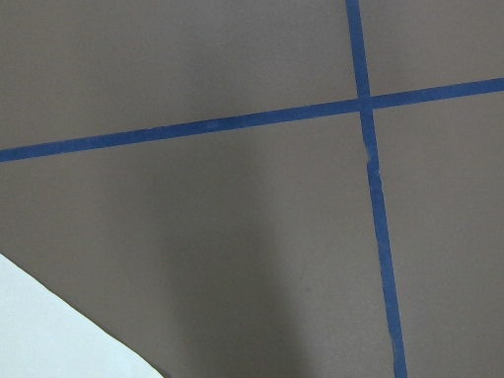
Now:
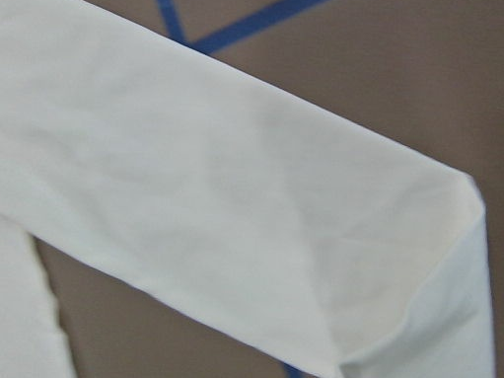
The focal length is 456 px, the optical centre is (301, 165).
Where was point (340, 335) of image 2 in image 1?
out of view
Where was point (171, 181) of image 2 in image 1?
out of view
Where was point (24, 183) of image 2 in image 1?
out of view
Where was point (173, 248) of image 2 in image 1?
out of view
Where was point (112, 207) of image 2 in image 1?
out of view
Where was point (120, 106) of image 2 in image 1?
out of view
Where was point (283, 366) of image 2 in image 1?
out of view
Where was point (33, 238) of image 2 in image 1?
out of view
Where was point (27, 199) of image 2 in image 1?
out of view
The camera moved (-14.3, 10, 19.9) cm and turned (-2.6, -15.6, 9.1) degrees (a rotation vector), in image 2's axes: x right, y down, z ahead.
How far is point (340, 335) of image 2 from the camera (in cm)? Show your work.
Same point in image 1: out of view, so can't triangulate
Depth ≈ 23.1 cm
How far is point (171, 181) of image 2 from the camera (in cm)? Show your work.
Same point in image 1: out of view, so can't triangulate
Depth ≈ 25.4 cm
